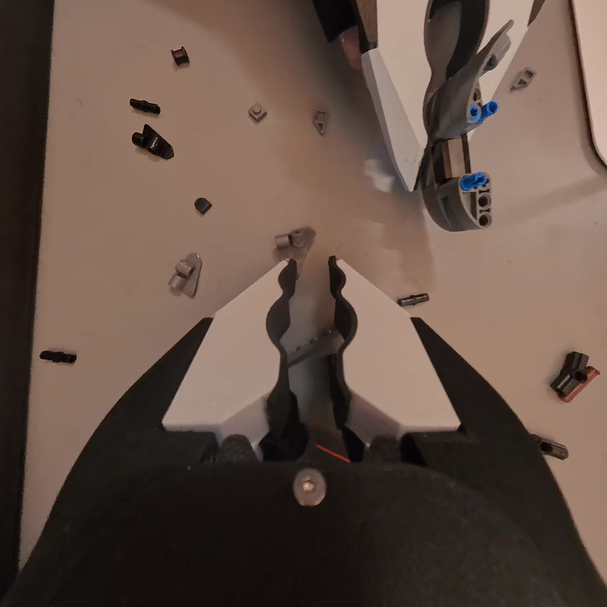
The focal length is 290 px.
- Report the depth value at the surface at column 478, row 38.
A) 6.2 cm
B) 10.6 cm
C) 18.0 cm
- B
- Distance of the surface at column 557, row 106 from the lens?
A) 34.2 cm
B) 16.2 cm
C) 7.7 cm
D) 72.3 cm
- B
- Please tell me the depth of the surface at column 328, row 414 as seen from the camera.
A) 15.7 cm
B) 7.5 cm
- A
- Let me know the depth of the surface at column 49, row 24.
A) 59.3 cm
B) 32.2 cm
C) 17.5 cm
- C
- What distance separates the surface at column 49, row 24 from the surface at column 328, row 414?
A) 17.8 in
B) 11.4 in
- B
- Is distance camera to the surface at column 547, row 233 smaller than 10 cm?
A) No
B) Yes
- A
